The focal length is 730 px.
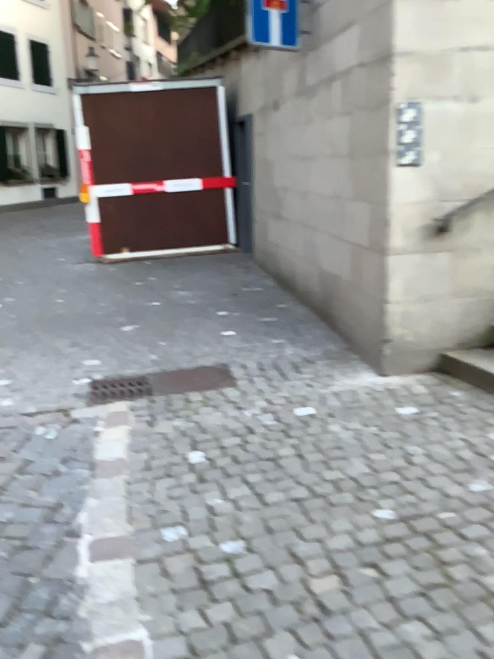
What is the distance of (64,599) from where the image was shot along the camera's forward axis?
2.43 m

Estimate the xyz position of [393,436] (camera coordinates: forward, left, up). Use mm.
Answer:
(3576, -720, -524)

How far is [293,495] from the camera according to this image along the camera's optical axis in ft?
9.96

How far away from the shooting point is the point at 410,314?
4.48 m

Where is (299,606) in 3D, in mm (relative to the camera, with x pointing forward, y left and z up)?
(2261, -164, -855)

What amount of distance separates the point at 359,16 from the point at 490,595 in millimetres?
3703

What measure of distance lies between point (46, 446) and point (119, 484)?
72 cm

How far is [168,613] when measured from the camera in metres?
2.30

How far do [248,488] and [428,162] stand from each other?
2.31m

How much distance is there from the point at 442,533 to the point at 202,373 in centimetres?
257

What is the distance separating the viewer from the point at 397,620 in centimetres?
214

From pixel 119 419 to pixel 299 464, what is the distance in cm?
126

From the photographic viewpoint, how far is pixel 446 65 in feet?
13.8

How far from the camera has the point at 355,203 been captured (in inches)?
187

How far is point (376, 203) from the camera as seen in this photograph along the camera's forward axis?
440cm

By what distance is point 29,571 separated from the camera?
261cm

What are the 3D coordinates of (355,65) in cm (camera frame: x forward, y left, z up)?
(468, -70, 170)
